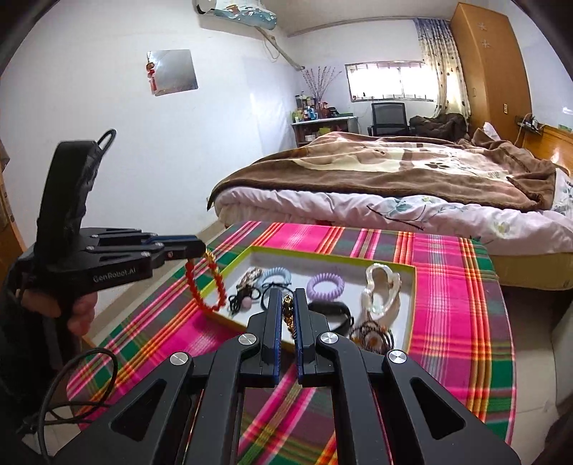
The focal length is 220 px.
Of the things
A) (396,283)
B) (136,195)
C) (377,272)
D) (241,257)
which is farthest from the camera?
(136,195)

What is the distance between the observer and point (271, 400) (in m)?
0.183

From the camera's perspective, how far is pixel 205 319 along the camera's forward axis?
29.9 centimetres

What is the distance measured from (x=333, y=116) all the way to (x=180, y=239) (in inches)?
110.48

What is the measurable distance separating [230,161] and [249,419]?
1.872 metres

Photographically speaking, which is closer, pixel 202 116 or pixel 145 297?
pixel 145 297

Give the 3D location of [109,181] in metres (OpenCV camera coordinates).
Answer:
(-1.041, -0.349, 0.968)

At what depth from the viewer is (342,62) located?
2088 mm

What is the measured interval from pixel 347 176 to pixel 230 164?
1236mm

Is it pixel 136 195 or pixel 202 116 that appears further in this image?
pixel 202 116

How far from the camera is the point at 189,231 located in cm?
153.9

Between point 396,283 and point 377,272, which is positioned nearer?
point 396,283

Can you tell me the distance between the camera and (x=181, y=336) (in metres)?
0.276

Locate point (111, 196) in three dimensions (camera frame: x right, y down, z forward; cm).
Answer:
(-103.6, -26.3, 99.6)

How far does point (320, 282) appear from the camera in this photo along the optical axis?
12.64 inches

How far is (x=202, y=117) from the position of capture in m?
1.445

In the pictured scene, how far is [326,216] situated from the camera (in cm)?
72.2

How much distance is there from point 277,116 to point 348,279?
94.96 inches

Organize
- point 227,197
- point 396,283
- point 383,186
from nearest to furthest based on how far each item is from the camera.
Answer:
point 396,283
point 383,186
point 227,197

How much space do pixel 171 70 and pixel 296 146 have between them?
1.823m

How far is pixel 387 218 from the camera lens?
60.7cm

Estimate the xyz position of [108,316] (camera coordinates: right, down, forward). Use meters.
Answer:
(-1.091, 0.474, 0.976)

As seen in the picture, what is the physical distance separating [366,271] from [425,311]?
9.9cm
